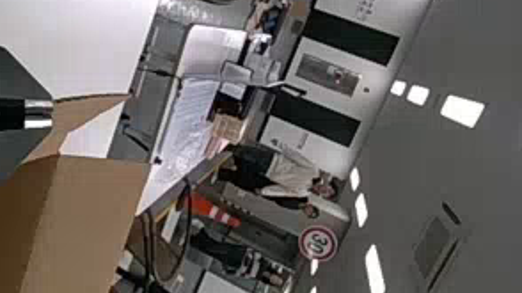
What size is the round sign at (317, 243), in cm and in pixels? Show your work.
Real size ~ 42.3 cm
Opposite edges: (300, 243), (336, 243)
Apparent size = 336 - 300 = 36 px
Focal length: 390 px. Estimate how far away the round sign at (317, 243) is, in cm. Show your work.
Distance from the camera = focal length * real size / apparent size = 390 * 42.3 / 36 = 458.2 cm
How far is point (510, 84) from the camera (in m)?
3.77
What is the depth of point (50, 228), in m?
0.26
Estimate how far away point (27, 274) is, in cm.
25.3
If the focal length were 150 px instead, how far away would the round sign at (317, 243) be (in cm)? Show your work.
Distance from the camera = focal length * real size / apparent size = 150 * 42.3 / 36 = 176.2 cm
